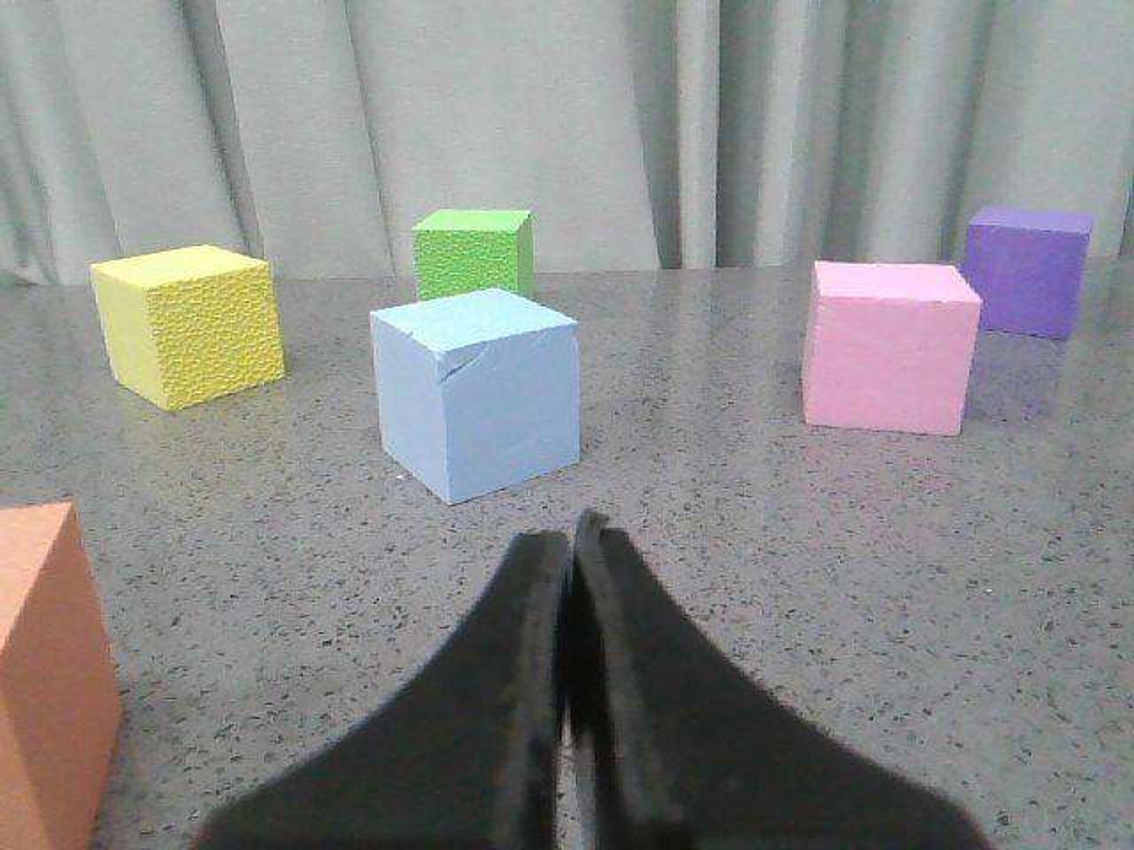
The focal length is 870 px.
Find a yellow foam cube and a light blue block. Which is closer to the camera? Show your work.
Yellow foam cube: at (190, 323), depth ≈ 40.1 cm
Light blue block: at (479, 367), depth ≈ 30.9 cm
Compare the depths: 30.9 < 40.1
Closer to the camera: light blue block
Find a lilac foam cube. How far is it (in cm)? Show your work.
Pixel: (1025, 255)
Edges: (1014, 332), (1032, 209)
Apparent size = √((1032 - 1014)² + (332 - 209)²) = 124 px
Physical size ≈ 7.2 cm
Distance from the camera = focal length × physical size / apparent size = 870 × 7.2 / 124 = 50.5 cm
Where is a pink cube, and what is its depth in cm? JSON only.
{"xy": [892, 326], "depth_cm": 35.8}
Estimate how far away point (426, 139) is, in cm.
60.9
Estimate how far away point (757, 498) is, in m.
0.321
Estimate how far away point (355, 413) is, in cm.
40.2
